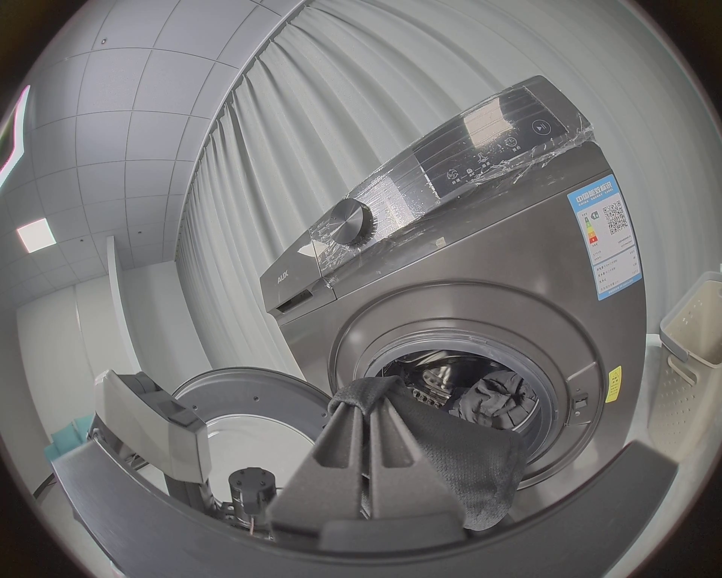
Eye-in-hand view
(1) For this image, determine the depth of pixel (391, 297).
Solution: I'd estimate 260 millimetres.
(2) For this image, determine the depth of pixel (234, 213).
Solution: I'd estimate 1332 millimetres.
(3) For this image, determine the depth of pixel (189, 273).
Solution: I'd estimate 2620 millimetres.
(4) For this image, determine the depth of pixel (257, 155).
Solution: I'd estimate 1072 millimetres.
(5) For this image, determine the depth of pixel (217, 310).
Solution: I'd estimate 2000 millimetres.
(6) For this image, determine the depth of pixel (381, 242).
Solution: I'd estimate 228 millimetres.
